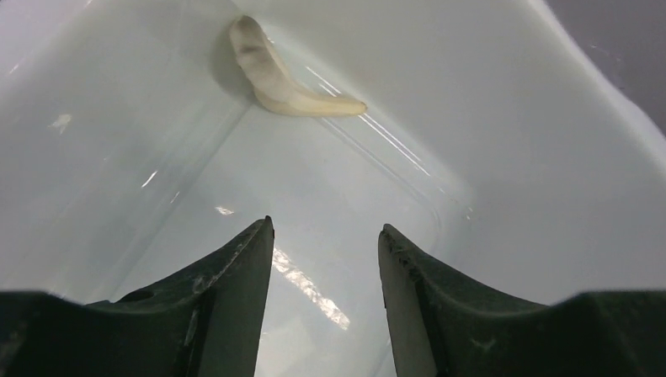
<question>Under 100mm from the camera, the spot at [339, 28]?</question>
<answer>no</answer>
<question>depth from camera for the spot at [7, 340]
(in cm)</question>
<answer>About 3cm.</answer>
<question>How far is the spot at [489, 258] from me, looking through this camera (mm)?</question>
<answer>Roughly 293mm from the viewpoint.</answer>
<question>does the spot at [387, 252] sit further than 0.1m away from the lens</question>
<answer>yes</answer>
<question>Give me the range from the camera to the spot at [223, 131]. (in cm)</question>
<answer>About 24cm.</answer>
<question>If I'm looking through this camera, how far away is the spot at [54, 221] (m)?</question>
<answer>Close to 0.19m.</answer>
